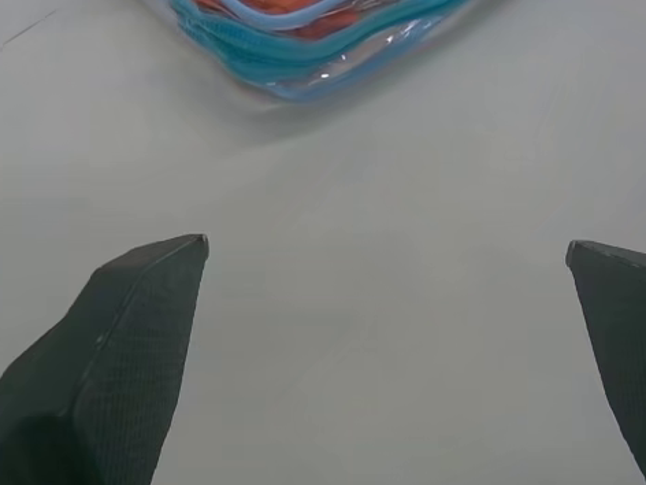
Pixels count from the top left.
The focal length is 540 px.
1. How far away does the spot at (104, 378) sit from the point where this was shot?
approx. 63 mm
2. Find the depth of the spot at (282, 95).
approx. 232 mm
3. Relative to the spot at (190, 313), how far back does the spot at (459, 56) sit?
approx. 136 mm
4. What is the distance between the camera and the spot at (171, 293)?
approx. 85 mm
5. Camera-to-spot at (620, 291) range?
approx. 82 mm
